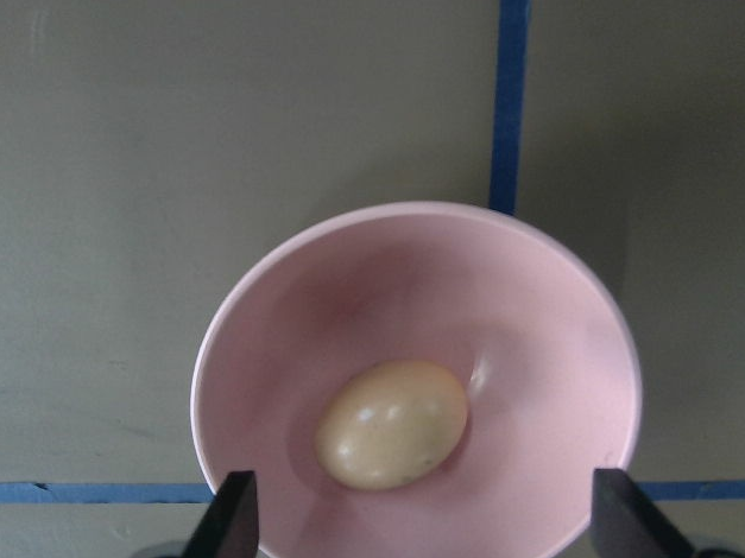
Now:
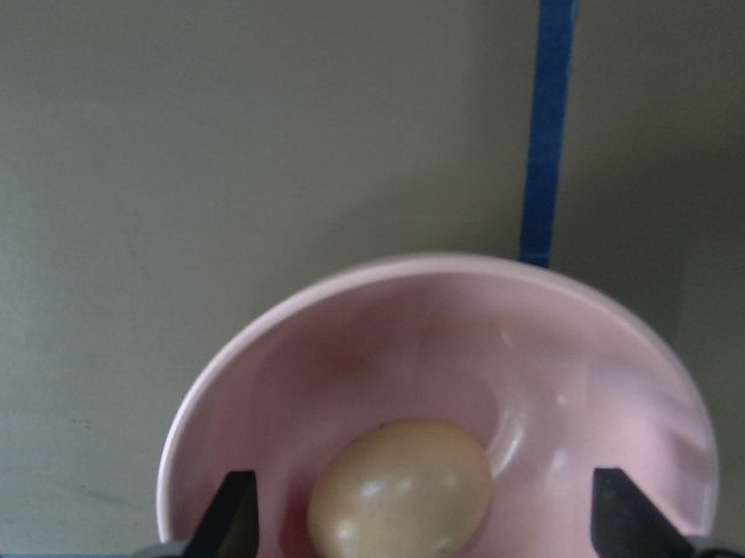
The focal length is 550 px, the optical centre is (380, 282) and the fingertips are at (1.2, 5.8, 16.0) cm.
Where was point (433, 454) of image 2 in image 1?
[418, 384]
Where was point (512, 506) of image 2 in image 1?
[484, 427]
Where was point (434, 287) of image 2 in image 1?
[416, 236]
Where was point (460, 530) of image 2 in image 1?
[442, 445]
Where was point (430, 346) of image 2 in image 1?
[415, 295]
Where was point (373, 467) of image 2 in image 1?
[368, 397]
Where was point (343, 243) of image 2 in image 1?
[341, 206]
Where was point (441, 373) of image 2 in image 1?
[424, 318]
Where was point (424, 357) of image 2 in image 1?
[410, 305]
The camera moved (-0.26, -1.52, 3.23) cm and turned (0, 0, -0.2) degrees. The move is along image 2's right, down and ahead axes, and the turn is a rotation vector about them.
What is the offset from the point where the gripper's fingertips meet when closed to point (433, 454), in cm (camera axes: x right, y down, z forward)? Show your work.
In image 1: (418, 384)
Lens distortion: small
Corrected for the turn = (418, 384) rotated by (0, 0, 0.2) degrees = (418, 384)
Disparity in y = 384 - 454 = -70 px
Pixels from centre = 384 - 282 = 102 px
Depth = (focal length × move down - pixels from centre × move ahead) / disparity = (550 × (-1.52) - 102 × 3.23) / (-70) = (-836 - 329.46) / (-70) = -1165.46 / (-70) = 16.6 cm
Right of the camera = (x - centre x) × depth / focal length = (433 - 380) × 16.6 / 550 = 1.6 cm
Down from the camera = (y - centre y) × depth / focal length = (454 - 282) × 16.6 / 550 = 5.2 cm
Offset = (right, down, depth) - fingertips = (1.6, 5.2, 16.6) - (1.2, 5.8, 16.0) = (0.4, -0.6, 0.6) cm
Between the fingers? maybe
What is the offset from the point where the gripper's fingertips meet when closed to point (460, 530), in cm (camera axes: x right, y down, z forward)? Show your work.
In image 1: (442, 445)
Lens distortion: small
Corrected for the turn = (442, 445) rotated by (0, 0, 0.2) degrees = (441, 445)
Disparity in y = 445 - 530 = -85 px
Pixels from centre = 445 - 282 = 163 px
Depth = (focal length × move down - pixels from centre × move ahead) / disparity = (550 × (-1.52) - 163 × 3.23) / (-85) = (-836 - 526.49) / (-85) = -1362.49 / (-85) = 16.0 cm
Right of the camera = (x - centre x) × depth / focal length = (460 - 380) × 16.0 / 550 = 2.3 cm
Down from the camera = (y - centre y) × depth / focal length = (530 - 282) × 16.0 / 550 = 7.2 cm
Offset = (right, down, depth) - fingertips = (2.3, 7.2, 16.0) - (1.2, 5.8, 16.0) = (1.1, 1.4, 0.0) cm
Between the fingers? maybe
